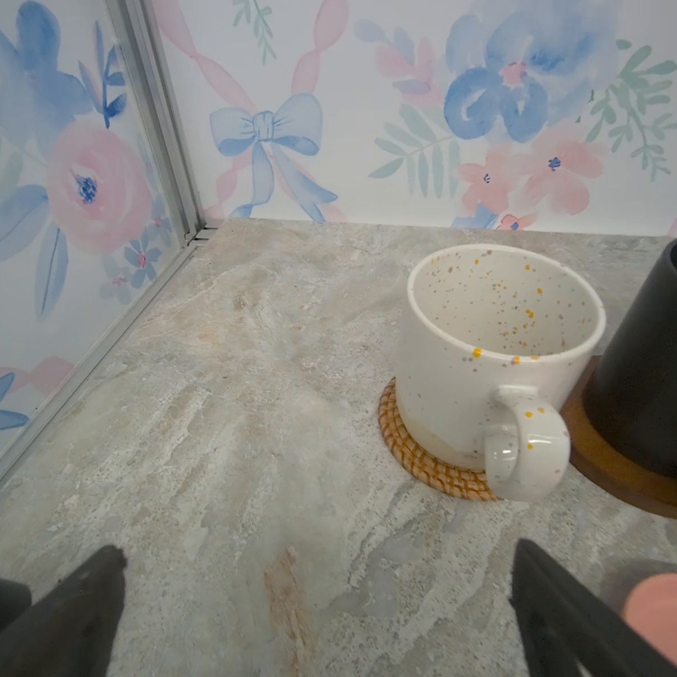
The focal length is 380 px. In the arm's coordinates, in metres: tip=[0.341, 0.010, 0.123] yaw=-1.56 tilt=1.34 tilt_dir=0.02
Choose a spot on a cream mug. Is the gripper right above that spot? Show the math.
Cream mug: pixel (452, 376)
Spot straight below the gripper: (329, 674)
Error right in the image ≈ 0.062 m
Error up in the image ≈ 0.082 m
Image right, in the arm's axes = (cos(yaw), sin(yaw)) = (cos(-1.56), sin(-1.56)) = (0.011, -1.000)
Image up, in the arm's axes = (-sin(yaw), cos(yaw)) = (1.000, 0.011)
Move = error right × image right + error up × image up = 0.062 × (0.011, -1.000) + 0.082 × (1.000, 0.011) = (0.083, -0.061) m
New position = tip + move = (0.341, 0.010) + (0.083, -0.061) = (0.424, -0.051) m
Distance to move = √(0.083² + (-0.061)²) = 0.103 m
Lined up (within 0.02 m)? 0.103 ≥ 0.02, so no
